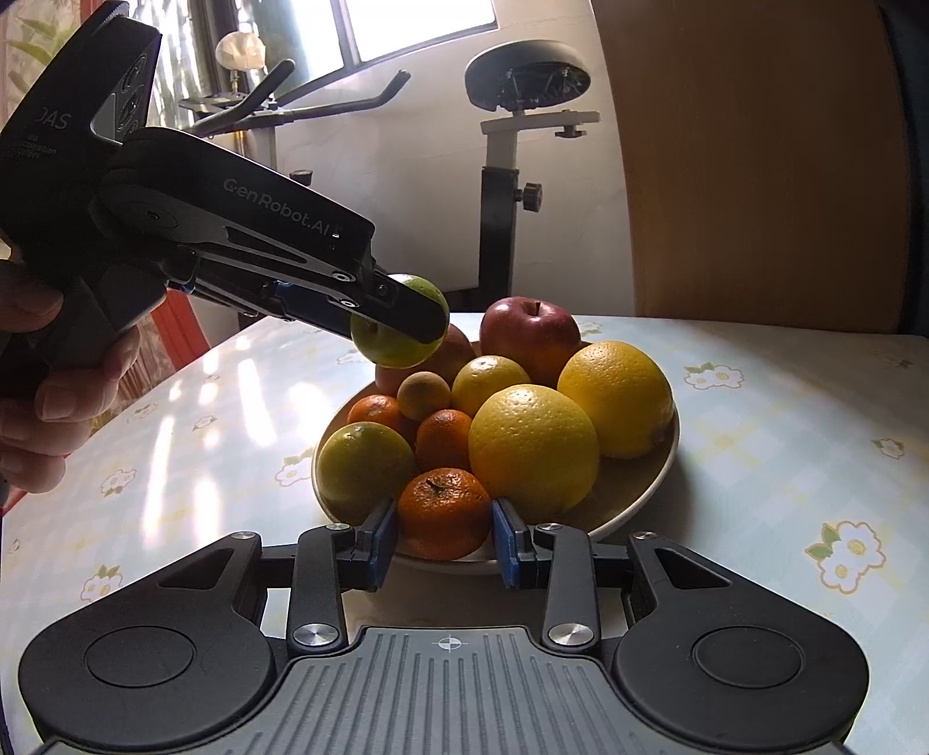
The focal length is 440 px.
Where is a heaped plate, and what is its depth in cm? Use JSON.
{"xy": [645, 494], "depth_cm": 15.8}
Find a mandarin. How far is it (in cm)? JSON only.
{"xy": [443, 513], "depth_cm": 13.0}
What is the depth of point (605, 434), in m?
0.19
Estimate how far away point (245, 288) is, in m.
0.17
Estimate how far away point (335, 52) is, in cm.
100.8
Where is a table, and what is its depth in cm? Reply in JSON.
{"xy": [783, 419], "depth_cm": 20.5}
